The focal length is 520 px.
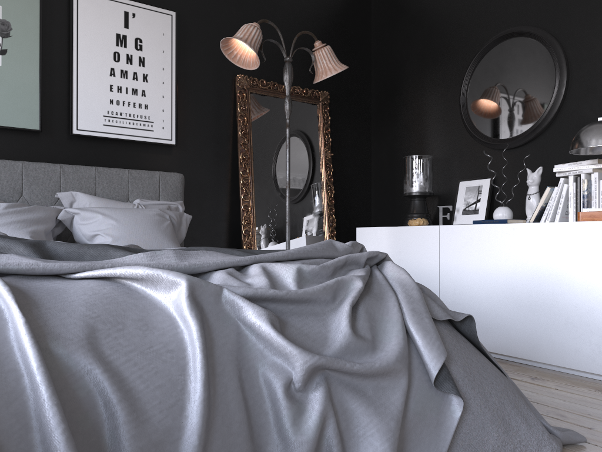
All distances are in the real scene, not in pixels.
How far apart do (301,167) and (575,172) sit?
89.9 inches

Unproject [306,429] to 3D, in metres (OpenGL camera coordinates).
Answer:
(0.01, -0.50, -1.36)

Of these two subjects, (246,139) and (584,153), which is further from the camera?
(246,139)

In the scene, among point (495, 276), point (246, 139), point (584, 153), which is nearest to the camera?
point (584, 153)

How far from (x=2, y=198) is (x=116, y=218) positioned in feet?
2.56

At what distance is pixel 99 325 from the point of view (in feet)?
4.21

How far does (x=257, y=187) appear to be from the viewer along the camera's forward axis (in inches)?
176

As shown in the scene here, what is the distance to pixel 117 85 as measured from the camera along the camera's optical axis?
3878mm

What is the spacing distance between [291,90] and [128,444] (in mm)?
4044

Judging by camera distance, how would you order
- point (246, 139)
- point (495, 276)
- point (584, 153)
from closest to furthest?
point (584, 153) < point (495, 276) < point (246, 139)

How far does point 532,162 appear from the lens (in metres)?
3.88

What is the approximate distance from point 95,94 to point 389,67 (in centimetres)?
280

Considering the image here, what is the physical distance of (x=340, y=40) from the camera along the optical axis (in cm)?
513

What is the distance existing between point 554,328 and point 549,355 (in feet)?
0.56

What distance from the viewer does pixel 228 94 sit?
14.6 feet

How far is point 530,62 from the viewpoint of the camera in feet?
12.7

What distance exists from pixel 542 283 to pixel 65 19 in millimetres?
3671

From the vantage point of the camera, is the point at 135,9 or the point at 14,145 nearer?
the point at 14,145

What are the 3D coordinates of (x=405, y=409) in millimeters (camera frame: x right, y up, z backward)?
(318, -523, -1579)

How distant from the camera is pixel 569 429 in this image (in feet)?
6.83

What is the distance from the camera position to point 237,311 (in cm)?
147

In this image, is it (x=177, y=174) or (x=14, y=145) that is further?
(x=177, y=174)

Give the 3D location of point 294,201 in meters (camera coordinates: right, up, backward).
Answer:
(-0.06, 0.31, -4.68)
